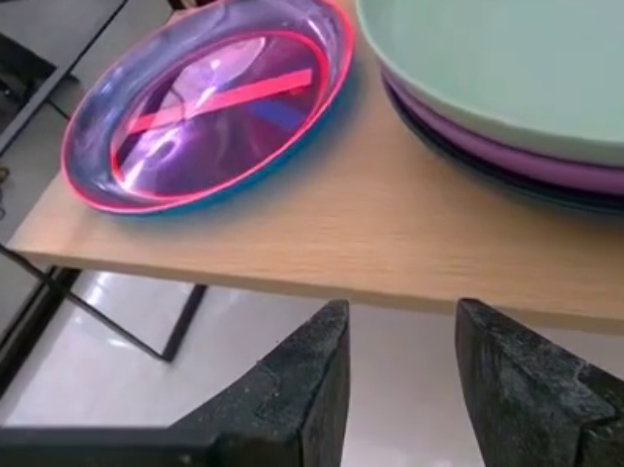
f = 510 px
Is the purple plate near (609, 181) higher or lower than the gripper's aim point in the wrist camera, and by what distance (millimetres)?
25 mm up
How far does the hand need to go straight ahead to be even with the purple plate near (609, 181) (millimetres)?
30 mm
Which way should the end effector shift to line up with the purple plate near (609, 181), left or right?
right
